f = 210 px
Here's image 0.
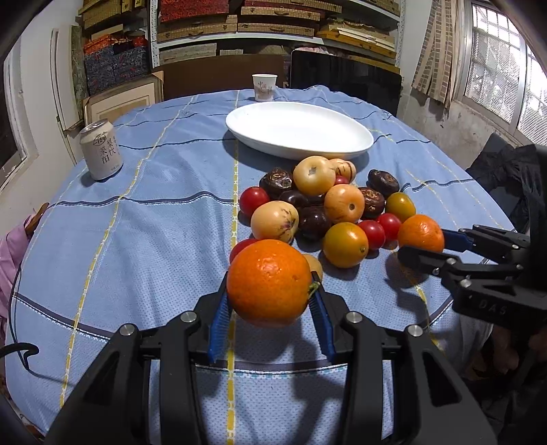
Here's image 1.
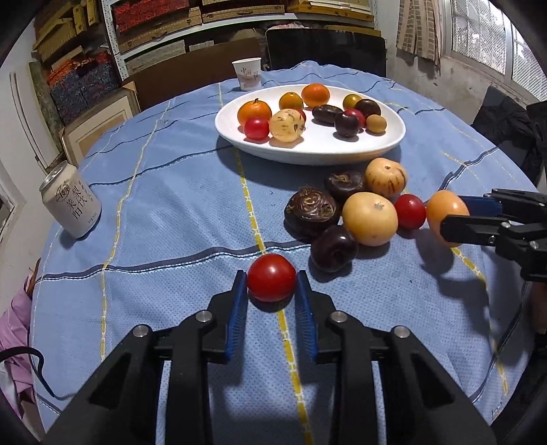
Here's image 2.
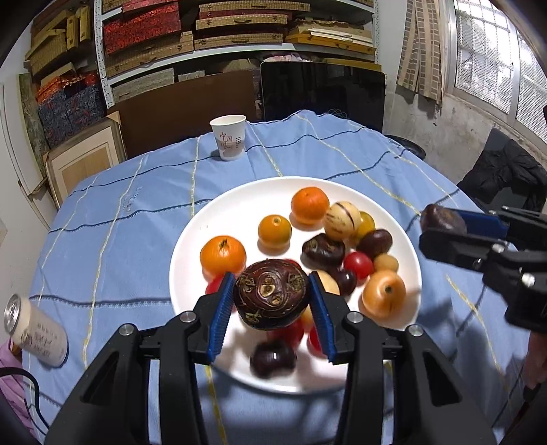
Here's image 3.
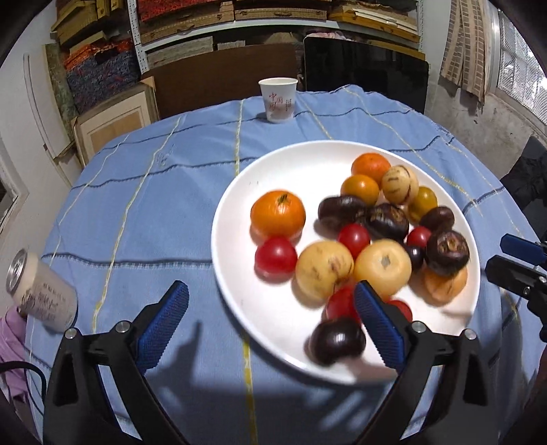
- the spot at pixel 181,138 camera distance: 0.367m
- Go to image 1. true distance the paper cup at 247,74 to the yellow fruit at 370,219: 0.476m
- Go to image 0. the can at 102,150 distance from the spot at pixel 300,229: 0.306m
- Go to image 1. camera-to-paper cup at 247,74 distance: 0.414m
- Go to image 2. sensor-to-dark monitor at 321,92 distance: 1.129m
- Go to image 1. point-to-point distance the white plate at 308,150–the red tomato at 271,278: 0.111m
